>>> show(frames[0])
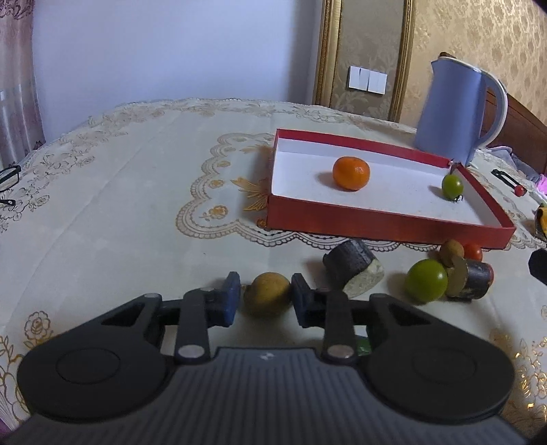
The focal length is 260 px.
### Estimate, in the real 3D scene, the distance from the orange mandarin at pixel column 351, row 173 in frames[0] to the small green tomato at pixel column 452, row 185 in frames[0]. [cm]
16.8

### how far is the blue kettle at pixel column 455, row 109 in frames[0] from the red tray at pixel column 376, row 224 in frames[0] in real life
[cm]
40.2

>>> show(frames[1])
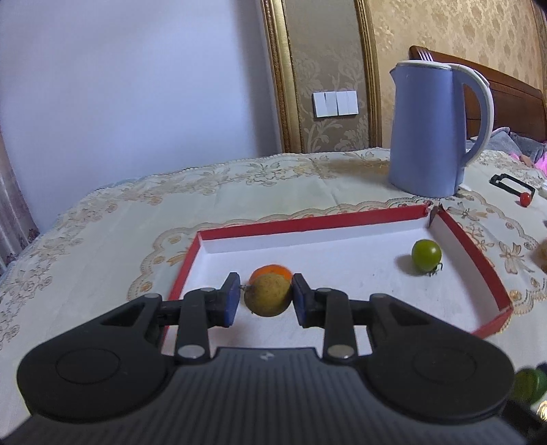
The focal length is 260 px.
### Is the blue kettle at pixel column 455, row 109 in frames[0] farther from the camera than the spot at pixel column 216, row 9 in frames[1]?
No.

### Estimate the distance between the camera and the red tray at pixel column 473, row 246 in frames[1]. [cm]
21.1

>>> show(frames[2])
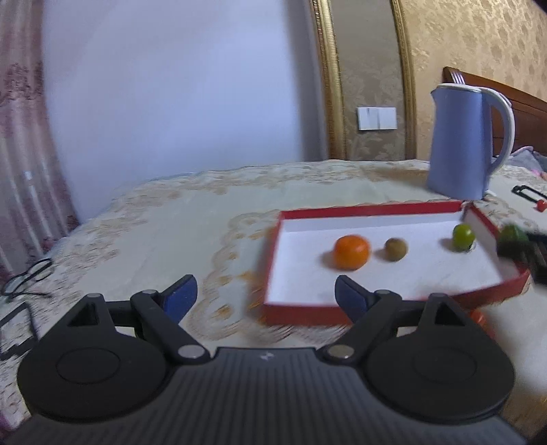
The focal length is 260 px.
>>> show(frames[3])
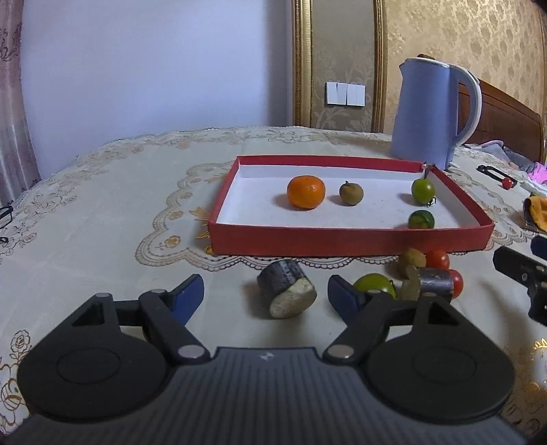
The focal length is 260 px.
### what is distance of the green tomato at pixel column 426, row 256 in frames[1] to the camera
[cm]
22.5

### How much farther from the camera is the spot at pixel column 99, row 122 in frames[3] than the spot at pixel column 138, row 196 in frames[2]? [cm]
19.8

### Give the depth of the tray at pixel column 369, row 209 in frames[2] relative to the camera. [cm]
35.8

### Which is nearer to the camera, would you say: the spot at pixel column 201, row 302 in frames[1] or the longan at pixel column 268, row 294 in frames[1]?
spot at pixel column 201, row 302 in frames[1]

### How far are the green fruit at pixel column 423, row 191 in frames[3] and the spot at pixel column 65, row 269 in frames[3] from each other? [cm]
44.1

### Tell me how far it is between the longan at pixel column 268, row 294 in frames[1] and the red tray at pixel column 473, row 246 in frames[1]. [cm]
24.0

